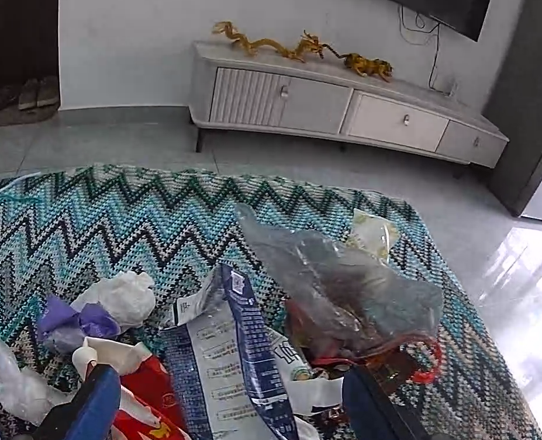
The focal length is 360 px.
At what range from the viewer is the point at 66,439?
0.060 metres

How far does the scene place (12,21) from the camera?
4.729 feet

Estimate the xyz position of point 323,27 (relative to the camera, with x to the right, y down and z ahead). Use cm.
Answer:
(25.8, -89.9, 148.9)

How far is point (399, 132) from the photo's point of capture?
1641 mm

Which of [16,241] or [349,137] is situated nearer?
[16,241]

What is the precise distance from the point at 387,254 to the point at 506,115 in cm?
217.5

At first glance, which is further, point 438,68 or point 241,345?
point 438,68

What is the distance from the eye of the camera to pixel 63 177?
1.234ft

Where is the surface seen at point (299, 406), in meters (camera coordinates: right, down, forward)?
(0.019, 0.109, 0.192)

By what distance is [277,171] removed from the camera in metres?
1.438

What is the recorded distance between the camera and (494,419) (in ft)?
0.840

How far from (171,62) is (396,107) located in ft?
3.322

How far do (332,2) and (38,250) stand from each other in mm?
1612

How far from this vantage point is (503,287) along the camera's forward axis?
1260 mm

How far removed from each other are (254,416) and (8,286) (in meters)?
0.238

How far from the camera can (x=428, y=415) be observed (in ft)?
0.821

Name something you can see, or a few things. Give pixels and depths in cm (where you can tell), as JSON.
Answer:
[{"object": "blue-and-white pouch", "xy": [231, 366], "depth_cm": 19.0}, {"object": "zigzag-knit cloth", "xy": [14, 243], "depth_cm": 28.5}, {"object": "white plastic wad", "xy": [120, 298], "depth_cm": 24.1}, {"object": "cloudy clear bag", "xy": [342, 284]}]

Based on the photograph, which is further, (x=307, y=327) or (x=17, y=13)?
(x=17, y=13)
